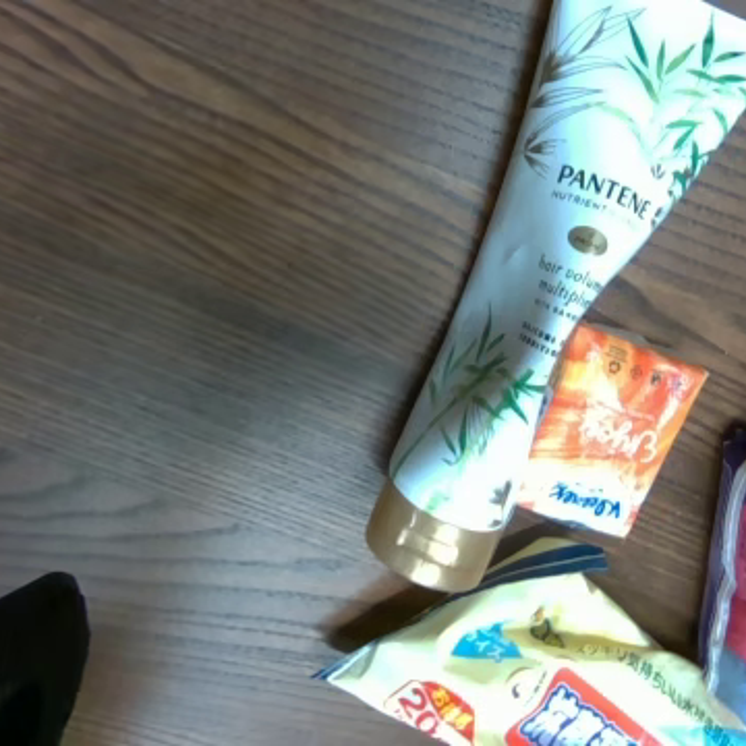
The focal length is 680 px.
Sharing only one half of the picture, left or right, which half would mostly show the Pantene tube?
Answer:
Right.
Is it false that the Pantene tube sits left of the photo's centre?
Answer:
Yes.
